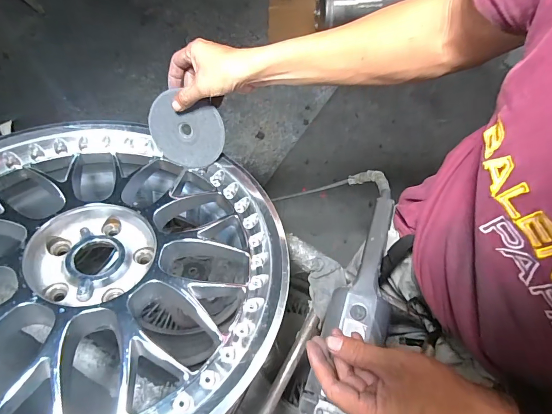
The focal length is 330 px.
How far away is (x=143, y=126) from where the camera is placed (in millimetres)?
531

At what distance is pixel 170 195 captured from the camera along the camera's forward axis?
0.48 meters

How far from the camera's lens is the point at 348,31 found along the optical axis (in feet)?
1.28

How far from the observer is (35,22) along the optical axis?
1.45 m

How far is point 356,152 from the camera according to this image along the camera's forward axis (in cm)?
136.4

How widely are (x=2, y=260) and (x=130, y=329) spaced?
166mm

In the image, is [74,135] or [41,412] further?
[74,135]

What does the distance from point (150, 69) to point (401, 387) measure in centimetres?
160.8

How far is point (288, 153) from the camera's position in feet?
4.50

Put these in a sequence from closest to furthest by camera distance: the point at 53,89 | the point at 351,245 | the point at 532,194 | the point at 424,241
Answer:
the point at 532,194 < the point at 424,241 < the point at 351,245 < the point at 53,89

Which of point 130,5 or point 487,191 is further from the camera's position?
point 130,5

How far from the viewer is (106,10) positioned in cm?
149.5

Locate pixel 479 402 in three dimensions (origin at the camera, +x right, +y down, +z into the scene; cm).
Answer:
(16.6, 16.0, 27.5)

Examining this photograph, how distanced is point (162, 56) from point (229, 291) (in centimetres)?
163.0

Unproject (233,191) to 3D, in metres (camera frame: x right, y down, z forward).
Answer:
(-0.066, -0.024, 0.512)

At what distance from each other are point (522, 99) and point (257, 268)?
12.82 inches

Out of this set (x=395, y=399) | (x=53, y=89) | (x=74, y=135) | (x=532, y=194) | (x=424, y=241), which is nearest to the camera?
(x=532, y=194)

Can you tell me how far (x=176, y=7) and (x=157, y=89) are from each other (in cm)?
41.3

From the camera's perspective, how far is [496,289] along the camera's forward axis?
271 mm

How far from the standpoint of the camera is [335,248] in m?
1.25

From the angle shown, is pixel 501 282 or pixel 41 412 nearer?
pixel 501 282

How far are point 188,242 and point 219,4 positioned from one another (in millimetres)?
1558

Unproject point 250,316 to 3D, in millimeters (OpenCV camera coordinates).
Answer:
(-32, 133, 402)
